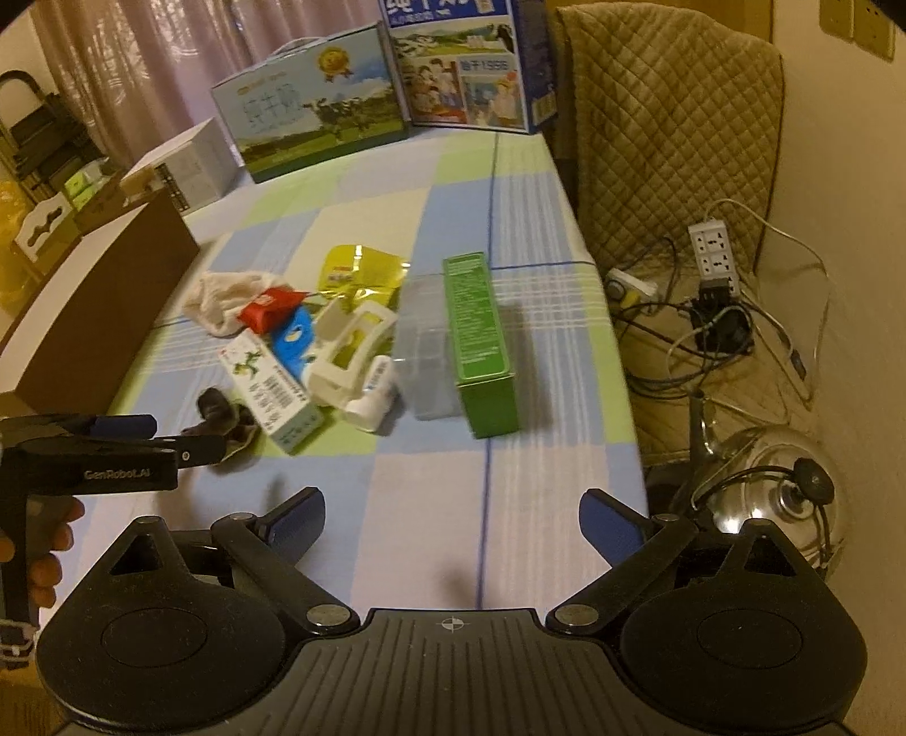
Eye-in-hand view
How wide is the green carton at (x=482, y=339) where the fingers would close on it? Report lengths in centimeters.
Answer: 3.0 centimeters
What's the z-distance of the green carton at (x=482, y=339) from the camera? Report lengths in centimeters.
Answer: 23.8 centimeters
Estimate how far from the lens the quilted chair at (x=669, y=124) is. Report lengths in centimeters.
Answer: 53.7 centimeters
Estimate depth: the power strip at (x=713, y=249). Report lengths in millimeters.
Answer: 638 millimeters
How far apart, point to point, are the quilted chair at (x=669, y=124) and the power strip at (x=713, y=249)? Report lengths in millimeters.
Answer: 242 millimeters
